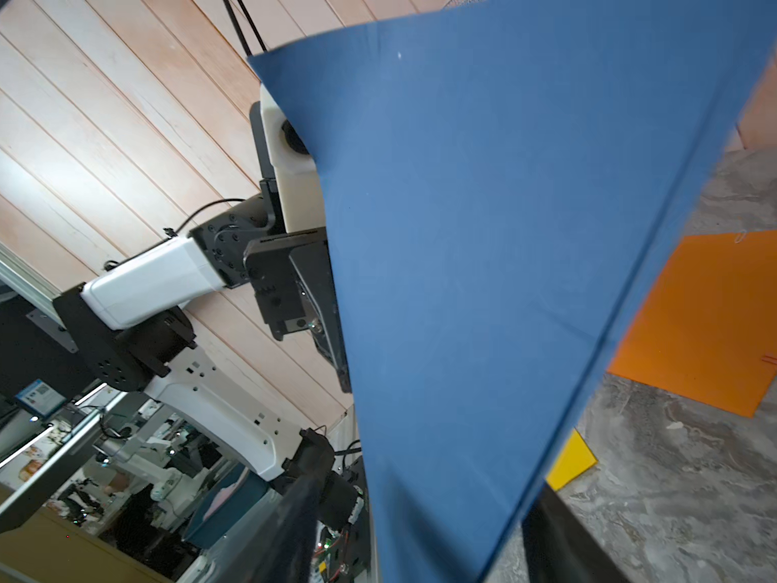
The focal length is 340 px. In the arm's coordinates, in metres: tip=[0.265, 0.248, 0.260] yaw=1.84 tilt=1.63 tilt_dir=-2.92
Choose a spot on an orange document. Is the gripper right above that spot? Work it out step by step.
Orange document: pixel (729, 311)
Going straight down, the gripper lands: below the image
Offset right in the image ≈ 0.198 m
Offset up in the image ≈ 0.247 m
Image right, in the arm's axes = (cos(yaw), sin(yaw)) = (cos(1.84), sin(1.84)) = (-0.266, 0.964)
Image up, in the arm's axes = (-sin(yaw), cos(yaw)) = (-0.964, -0.266)
Move = offset right × image right + offset up × image up = 0.198 × (-0.266, 0.964) + 0.247 × (-0.964, -0.266) = (-0.291, 0.125) m
New position = tip + move = (0.265, 0.248) + (-0.291, 0.125) = (-0.026, 0.373) m
Length of the move = √((-0.291)² + 0.125²) = 0.317 m
Lined up (within 0.02 m)? 0.317 ≥ 0.02, so no
